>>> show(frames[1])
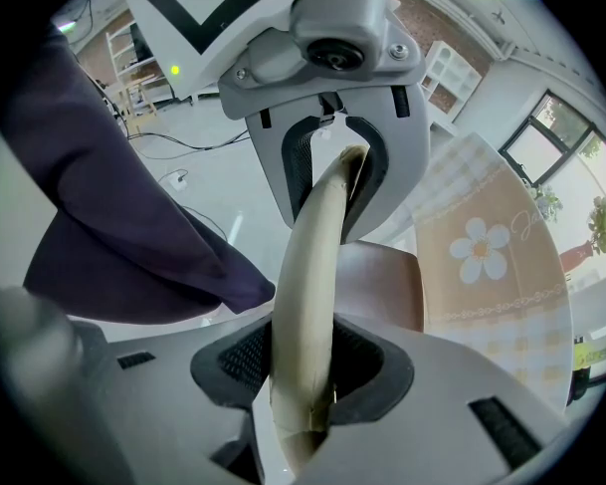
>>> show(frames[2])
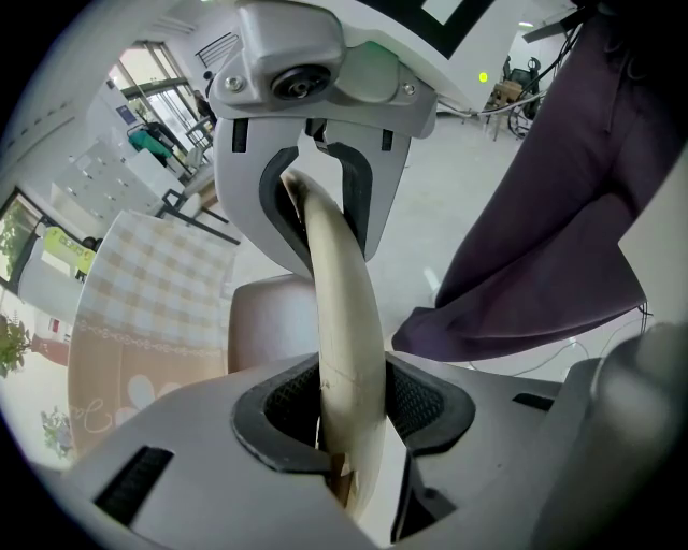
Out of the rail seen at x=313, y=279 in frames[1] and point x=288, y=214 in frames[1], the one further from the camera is point x=288, y=214 in frames[1].
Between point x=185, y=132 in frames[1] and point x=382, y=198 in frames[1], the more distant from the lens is point x=185, y=132 in frames[1].
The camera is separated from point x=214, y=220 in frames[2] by 52.4 inches.
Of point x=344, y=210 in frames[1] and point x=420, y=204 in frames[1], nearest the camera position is point x=344, y=210 in frames[1].
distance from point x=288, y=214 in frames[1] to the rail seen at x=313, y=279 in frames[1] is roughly 2.5 inches
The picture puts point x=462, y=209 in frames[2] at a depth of 33.4 inches.
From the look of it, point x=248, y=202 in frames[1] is 34.6 inches from the camera.
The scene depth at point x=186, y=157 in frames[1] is 37.3 inches.
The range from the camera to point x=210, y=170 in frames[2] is 77.0 inches.
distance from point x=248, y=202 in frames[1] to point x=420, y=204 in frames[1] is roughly 35.0 inches
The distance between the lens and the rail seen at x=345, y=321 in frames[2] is 3.4 inches.
